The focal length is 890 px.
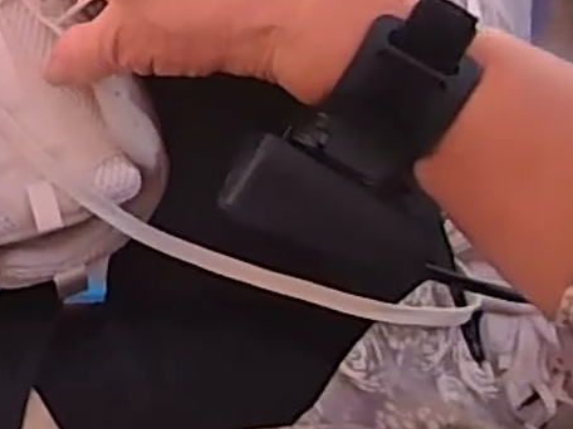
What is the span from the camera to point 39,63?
0.36 metres

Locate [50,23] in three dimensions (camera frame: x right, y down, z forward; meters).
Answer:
(-0.101, -0.082, 0.367)

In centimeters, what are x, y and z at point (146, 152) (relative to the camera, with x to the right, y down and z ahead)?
(-6.0, -2.7, 37.7)

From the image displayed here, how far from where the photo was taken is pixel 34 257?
0.38m

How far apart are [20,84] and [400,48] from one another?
161 mm

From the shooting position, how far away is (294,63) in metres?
0.30

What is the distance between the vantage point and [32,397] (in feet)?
1.07

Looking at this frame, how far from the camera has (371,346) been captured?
0.38 m

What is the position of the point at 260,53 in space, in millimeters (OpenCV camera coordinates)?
(-9, -54, 300)

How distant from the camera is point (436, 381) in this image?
0.40 m

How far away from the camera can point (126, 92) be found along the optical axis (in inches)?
14.58

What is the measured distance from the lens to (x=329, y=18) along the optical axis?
0.29m

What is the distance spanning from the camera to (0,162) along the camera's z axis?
0.34 m
